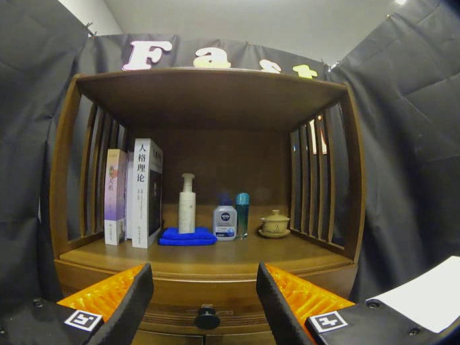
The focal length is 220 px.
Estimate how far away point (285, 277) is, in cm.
12.1
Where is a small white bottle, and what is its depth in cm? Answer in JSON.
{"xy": [186, 196], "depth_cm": 55.2}
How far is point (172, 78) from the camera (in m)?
0.373
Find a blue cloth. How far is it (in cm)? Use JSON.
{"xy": [201, 237], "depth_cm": 48.9}
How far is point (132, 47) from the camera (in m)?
1.195
